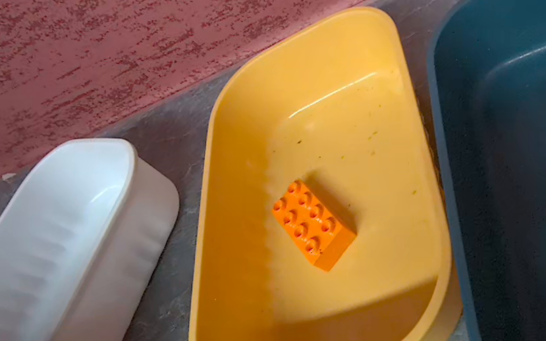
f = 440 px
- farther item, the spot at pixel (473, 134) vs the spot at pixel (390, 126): The spot at pixel (390, 126)
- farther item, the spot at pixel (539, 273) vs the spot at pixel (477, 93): The spot at pixel (477, 93)
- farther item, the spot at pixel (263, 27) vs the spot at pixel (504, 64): The spot at pixel (263, 27)
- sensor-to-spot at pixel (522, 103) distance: 10.7 inches
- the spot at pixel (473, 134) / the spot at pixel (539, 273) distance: 3.7 inches
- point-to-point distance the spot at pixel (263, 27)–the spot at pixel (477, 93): 11.2 inches
